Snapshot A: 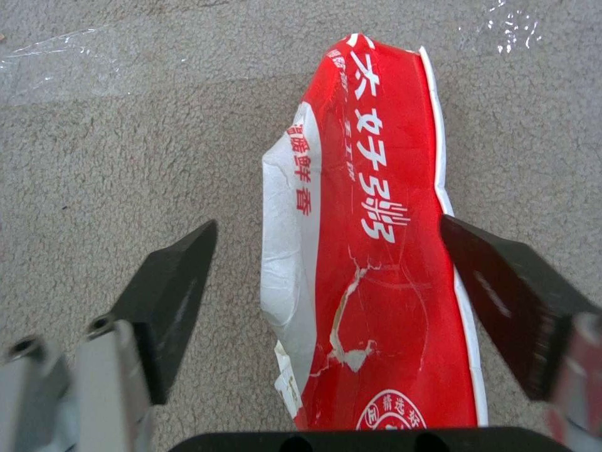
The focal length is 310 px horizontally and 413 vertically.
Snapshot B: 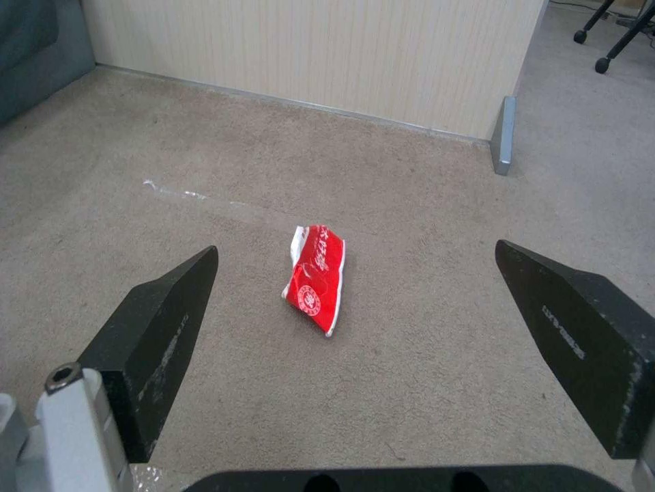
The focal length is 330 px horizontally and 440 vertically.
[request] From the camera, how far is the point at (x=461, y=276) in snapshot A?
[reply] 11.1 cm
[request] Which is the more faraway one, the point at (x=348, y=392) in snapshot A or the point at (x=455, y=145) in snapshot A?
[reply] the point at (x=455, y=145) in snapshot A
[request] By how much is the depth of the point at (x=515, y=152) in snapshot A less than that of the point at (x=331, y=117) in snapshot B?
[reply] 79.4 cm
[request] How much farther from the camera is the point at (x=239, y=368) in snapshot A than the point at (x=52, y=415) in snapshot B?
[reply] 9.5 cm
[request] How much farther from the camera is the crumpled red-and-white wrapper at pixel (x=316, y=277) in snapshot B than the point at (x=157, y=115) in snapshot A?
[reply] 34.5 cm
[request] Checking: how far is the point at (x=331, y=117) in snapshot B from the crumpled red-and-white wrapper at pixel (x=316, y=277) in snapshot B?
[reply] 53.2 cm
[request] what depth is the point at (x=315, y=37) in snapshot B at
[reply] 89.6 cm
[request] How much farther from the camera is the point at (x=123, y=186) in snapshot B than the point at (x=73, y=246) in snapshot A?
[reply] 49.8 cm
